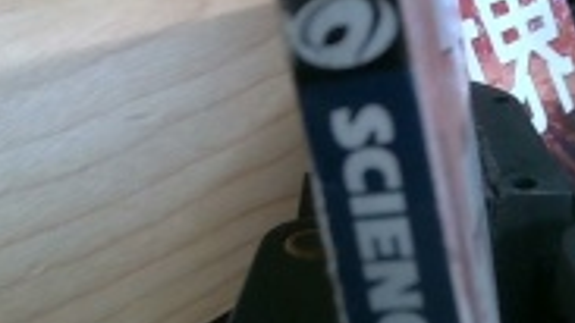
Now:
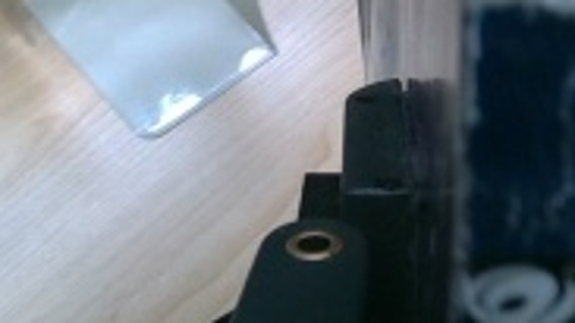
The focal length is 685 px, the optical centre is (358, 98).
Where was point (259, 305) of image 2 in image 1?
on the gripper
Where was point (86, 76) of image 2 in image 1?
out of view
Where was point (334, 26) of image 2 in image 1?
out of view
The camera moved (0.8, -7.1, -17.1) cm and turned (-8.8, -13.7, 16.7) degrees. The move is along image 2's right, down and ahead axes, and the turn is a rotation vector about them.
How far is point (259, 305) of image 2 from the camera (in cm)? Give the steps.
In image 1: it moves with the camera, so can't triangulate
Depth by eye ~ 6.6 cm
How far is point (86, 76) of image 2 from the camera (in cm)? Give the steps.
In image 1: out of view, so can't triangulate
Depth by eye ~ 34.3 cm
